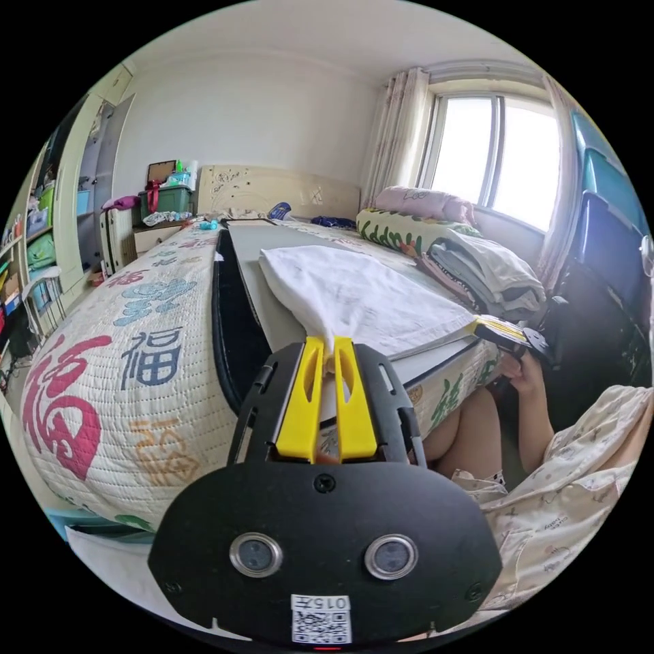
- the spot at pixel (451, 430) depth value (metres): 0.57
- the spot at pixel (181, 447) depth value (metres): 0.16
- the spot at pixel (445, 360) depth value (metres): 0.32
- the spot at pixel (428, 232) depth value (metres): 1.31
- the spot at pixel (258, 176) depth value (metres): 2.25
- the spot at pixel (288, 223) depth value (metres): 2.15
